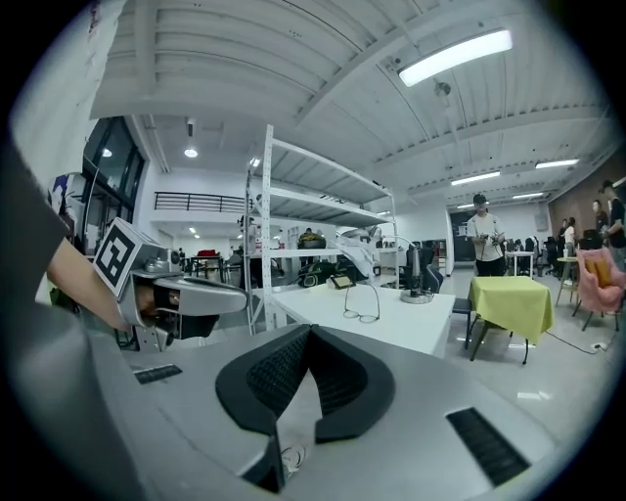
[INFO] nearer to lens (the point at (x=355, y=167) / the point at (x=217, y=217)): the point at (x=355, y=167)
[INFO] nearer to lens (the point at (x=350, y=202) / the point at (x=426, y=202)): the point at (x=350, y=202)
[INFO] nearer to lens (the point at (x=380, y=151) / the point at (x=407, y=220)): the point at (x=380, y=151)
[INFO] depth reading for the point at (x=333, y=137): 2.14 metres
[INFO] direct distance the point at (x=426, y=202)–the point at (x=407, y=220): 0.94 metres
